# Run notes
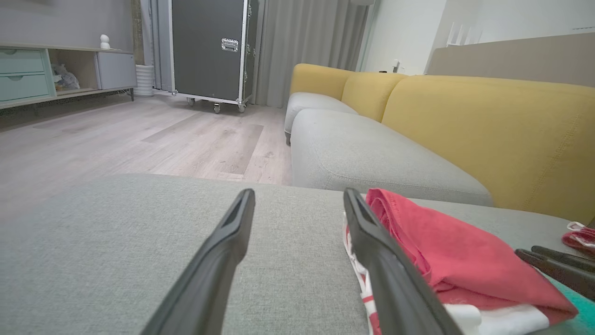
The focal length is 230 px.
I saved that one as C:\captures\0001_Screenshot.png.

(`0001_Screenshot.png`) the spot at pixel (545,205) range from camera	24.0 inches.
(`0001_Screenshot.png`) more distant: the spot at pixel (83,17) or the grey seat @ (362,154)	The spot at pixel (83,17).
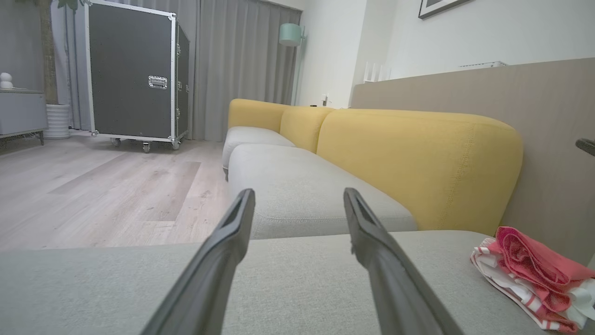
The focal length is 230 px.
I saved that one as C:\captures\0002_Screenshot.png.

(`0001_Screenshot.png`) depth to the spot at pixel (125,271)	7.8 inches.
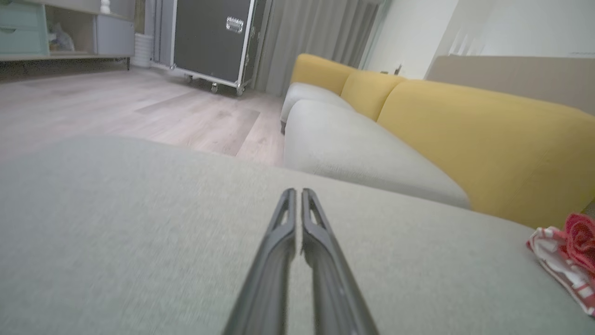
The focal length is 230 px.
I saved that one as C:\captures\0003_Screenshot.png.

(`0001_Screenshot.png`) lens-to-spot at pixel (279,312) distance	7.2 inches.
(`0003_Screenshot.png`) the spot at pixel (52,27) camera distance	62.1 inches.
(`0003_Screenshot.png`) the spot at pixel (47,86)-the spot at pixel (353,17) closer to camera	The spot at pixel (47,86).
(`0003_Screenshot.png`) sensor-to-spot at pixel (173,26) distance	82.1 inches.
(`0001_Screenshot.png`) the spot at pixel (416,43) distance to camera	70.6 inches.
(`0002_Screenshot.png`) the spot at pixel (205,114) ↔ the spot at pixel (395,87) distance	105.6 inches.
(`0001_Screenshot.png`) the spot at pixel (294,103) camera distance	71.7 inches.
